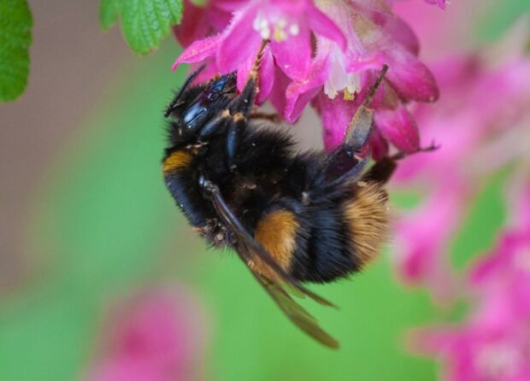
the bumblebee at [275, 192] camera distance:
103 mm
distance the point at [333, 71] to the bumblebee at [275, 192]:
13 mm
closer: the point at [511, 118] or the point at [381, 118]:
the point at [381, 118]
the point at [333, 71] distance to camera:
94 mm
